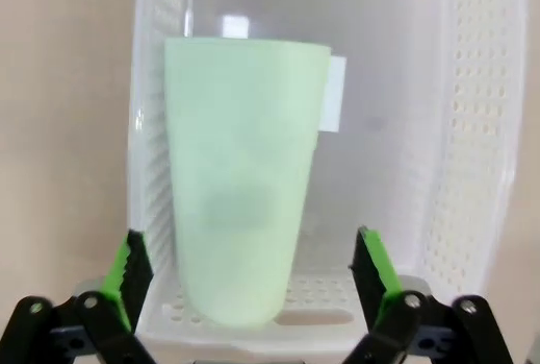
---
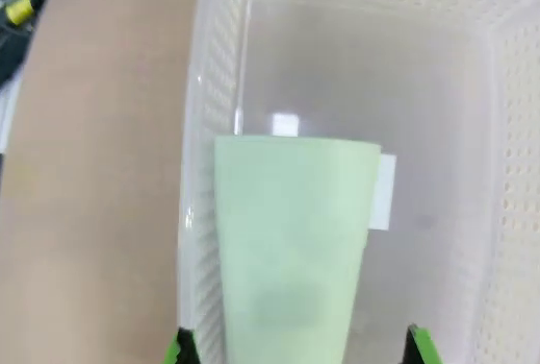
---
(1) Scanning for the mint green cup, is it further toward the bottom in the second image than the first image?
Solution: yes
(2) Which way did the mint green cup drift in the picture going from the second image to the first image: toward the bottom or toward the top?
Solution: toward the top
